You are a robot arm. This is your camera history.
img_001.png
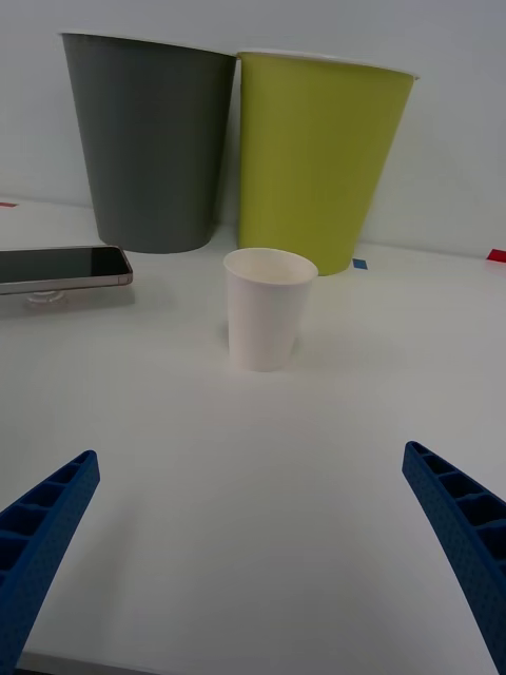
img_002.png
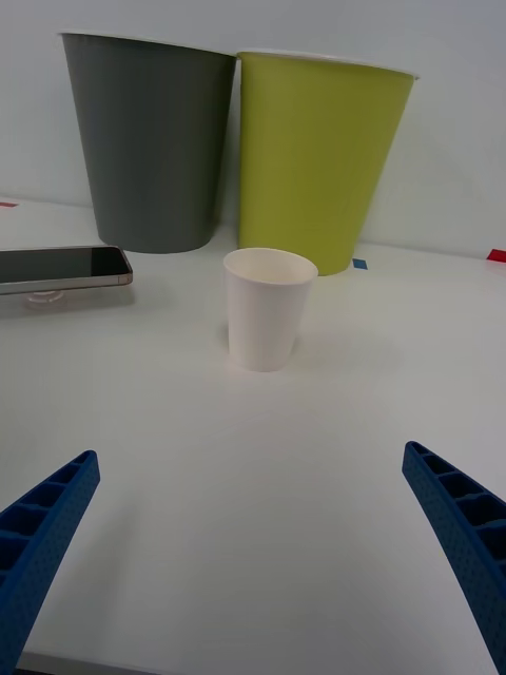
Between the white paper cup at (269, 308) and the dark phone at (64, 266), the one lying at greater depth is the dark phone.
